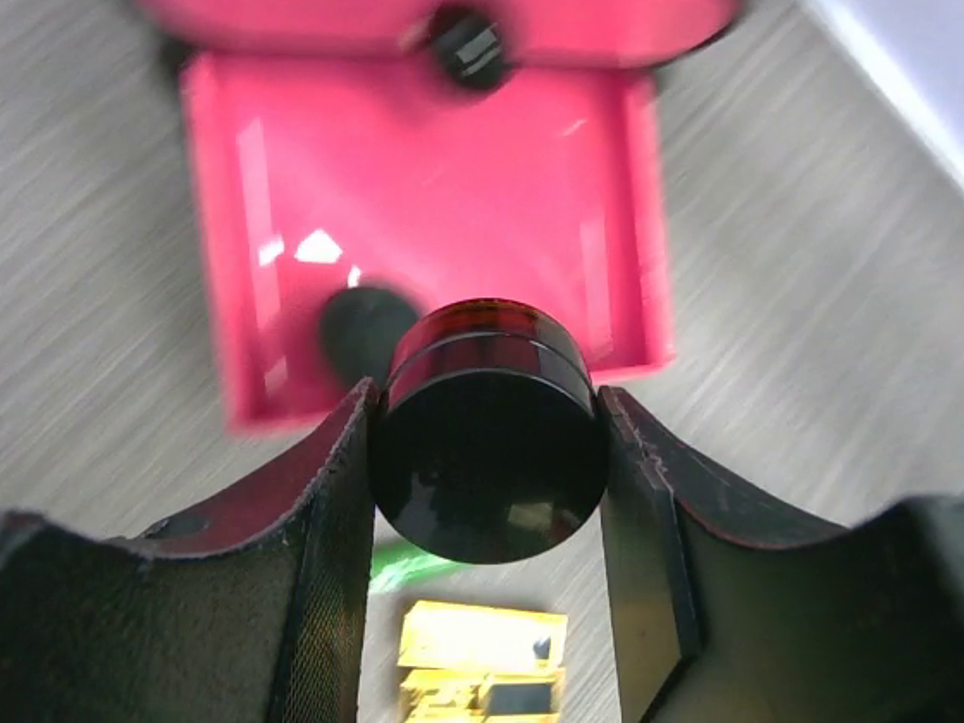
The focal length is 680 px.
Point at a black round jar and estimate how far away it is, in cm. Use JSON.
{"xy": [488, 444], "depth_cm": 12.8}
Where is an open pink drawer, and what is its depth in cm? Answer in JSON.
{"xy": [624, 224], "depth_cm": 28.9}
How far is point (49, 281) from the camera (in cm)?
29.9
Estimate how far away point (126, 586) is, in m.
0.045
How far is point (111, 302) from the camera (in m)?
0.305
